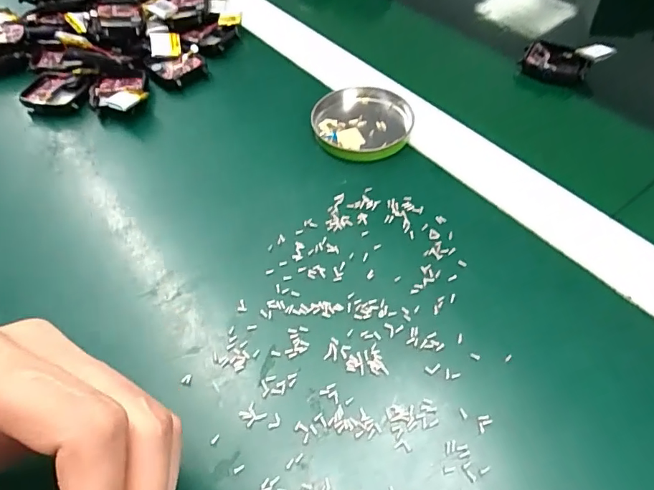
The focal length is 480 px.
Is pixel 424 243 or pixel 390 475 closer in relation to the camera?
pixel 390 475

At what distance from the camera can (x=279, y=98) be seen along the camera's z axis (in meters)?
0.360

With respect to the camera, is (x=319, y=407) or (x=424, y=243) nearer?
(x=319, y=407)

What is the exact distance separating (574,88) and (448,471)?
295 millimetres

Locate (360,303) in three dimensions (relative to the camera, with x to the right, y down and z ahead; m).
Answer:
(0.017, 0.029, 0.240)

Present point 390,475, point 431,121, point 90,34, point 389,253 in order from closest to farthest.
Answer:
1. point 390,475
2. point 389,253
3. point 431,121
4. point 90,34

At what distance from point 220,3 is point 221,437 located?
345 mm

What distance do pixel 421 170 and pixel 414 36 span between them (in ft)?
4.354

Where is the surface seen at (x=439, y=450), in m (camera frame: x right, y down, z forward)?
(0.046, 0.084, 0.198)

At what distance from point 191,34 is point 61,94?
0.109m

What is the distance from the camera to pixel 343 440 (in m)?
0.203

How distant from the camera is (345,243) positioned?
26.3 centimetres

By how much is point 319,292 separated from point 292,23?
0.274 metres

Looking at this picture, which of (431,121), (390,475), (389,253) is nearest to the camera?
(390,475)

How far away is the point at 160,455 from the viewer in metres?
0.143

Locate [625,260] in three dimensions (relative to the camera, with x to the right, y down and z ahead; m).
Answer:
(0.157, 0.008, 0.253)

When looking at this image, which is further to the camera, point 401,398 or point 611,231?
point 611,231

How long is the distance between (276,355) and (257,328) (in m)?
0.018

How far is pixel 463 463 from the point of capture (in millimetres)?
194

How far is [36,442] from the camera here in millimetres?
124

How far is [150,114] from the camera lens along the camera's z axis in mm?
341

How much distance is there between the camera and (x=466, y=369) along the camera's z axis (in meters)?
0.219

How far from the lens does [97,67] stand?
13.86 inches
